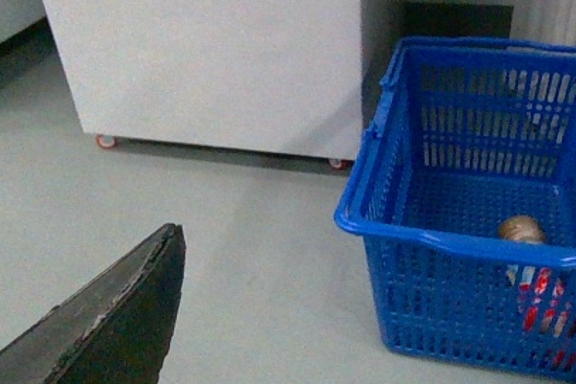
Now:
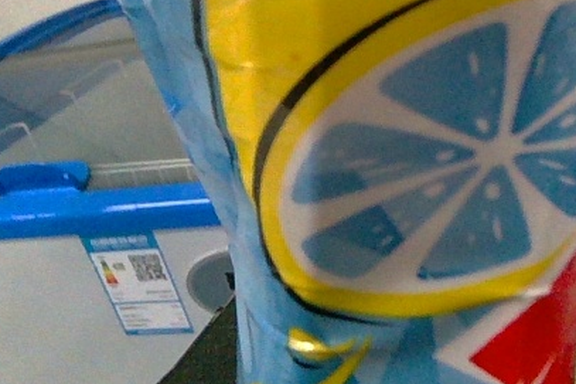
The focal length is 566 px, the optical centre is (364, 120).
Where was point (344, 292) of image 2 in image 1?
out of view
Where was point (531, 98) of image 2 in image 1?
out of view
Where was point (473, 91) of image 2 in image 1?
out of view
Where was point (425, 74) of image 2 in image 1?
out of view
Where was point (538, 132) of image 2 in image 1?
out of view
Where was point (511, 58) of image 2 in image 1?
out of view
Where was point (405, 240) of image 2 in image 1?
out of view
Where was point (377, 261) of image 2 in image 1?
out of view
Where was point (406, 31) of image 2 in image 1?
out of view
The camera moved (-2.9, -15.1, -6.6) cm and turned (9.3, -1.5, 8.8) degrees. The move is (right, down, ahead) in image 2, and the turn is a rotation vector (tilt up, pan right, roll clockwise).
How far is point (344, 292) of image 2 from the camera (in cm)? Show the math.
In image 1: out of view, so can't triangulate
Depth by eye ≈ 6.1 cm
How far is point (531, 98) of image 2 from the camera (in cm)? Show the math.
In image 1: out of view, so can't triangulate
Depth by eye ≈ 6.0 cm
